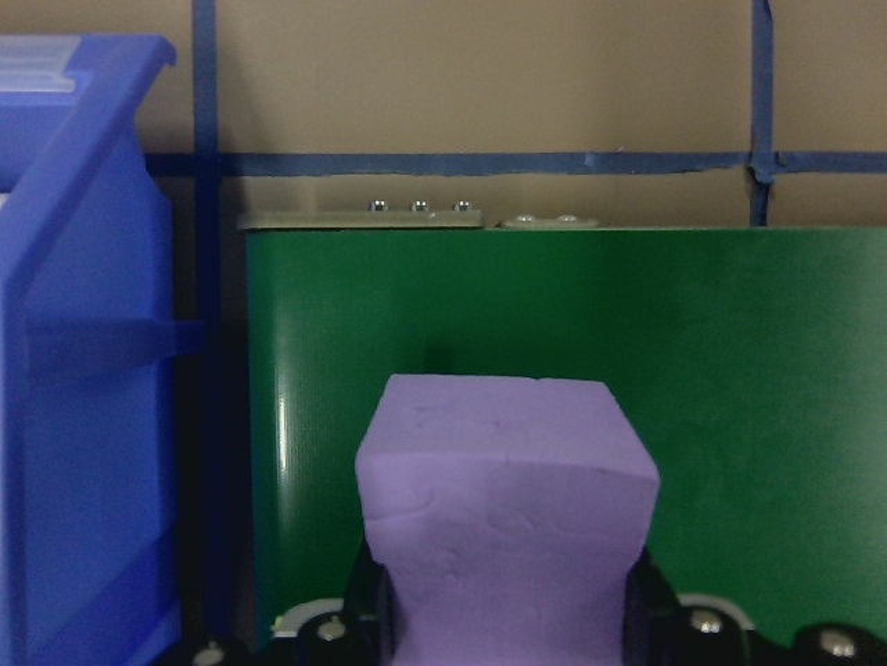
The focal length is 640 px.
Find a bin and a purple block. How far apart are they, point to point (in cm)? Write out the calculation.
Bin: at (90, 336), depth: about 18.1 cm
Purple block: at (509, 489), depth: about 12.8 cm
Difference in the image plane: about 11.7 cm
Depth difference = 18.1 - 12.8 = 5.3 cm
Distance = sqrt(difference in the image plane^2 + depth difference^2) = sqrt(11.7^2 + 5.3^2) = 12.8 cm
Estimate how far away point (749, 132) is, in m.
0.282
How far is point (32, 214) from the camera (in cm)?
15.8
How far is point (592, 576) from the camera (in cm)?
13.2
